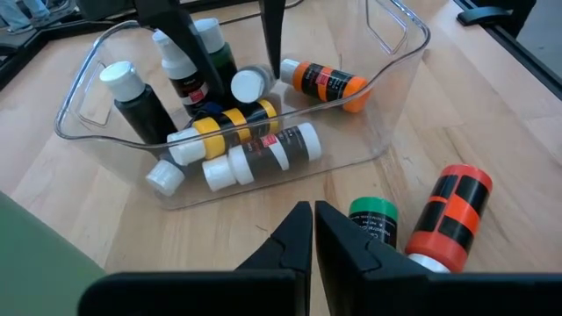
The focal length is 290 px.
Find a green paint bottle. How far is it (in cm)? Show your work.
Position in the image: (373, 211)
Edge pixels: (351, 204), (396, 227)
Size in the image = √((396 - 351)² + (227 - 204)²) = 51 px
Actual size ≈ 3.3 cm
Distance from the camera = focal length · actual size / size in the image = 290 · 3.3 / 51 = 18.8 cm
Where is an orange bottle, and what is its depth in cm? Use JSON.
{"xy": [322, 82], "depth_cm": 28.8}
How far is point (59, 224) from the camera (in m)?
0.269
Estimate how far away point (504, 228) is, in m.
0.204
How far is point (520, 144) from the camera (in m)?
0.248
